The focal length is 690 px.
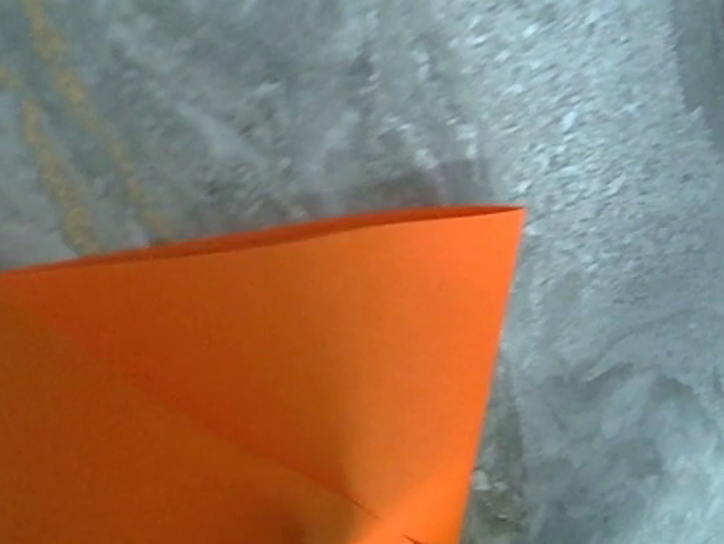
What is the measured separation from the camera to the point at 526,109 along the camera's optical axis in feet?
0.335

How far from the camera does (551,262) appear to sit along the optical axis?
0.118 metres

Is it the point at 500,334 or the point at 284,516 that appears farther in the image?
the point at 500,334

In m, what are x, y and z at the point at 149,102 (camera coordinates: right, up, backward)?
(-0.019, 0.015, -0.062)

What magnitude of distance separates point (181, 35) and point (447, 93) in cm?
3.8

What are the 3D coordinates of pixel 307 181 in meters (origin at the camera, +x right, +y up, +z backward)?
(-0.006, 0.010, -0.077)

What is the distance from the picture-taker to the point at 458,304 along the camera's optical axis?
0.323ft

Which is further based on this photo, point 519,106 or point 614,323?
point 614,323

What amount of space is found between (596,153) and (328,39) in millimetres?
62

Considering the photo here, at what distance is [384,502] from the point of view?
0.324 feet

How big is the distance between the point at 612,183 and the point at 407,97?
57mm

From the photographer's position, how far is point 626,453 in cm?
16.8

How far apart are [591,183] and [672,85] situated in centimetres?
2.9

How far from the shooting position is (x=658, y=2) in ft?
0.392

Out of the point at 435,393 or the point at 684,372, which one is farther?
the point at 684,372

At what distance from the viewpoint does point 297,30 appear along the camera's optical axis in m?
0.072

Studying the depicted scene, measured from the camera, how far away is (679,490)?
20.9 cm

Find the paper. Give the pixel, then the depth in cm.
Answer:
(211,383), 7.2 cm
